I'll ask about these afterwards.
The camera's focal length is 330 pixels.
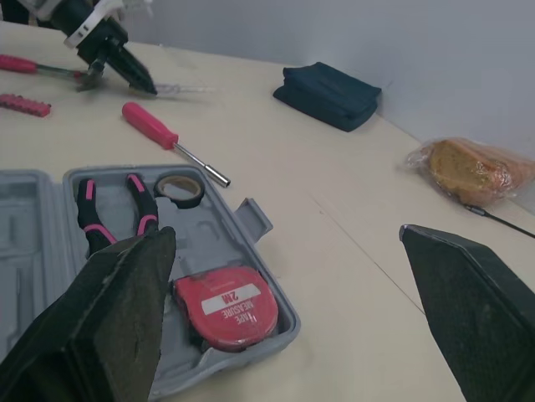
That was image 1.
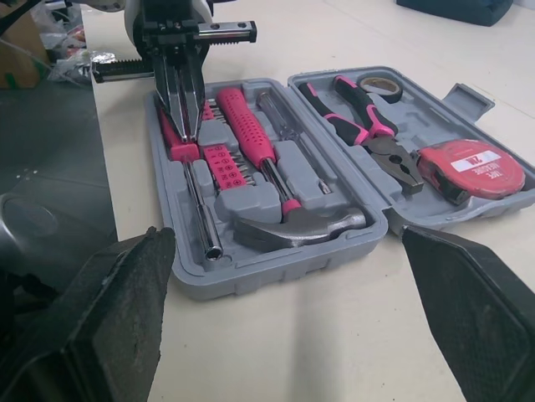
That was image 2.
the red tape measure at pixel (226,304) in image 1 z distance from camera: 19.9 centimetres.
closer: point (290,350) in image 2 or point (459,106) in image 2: Point (290,350) in image 2.
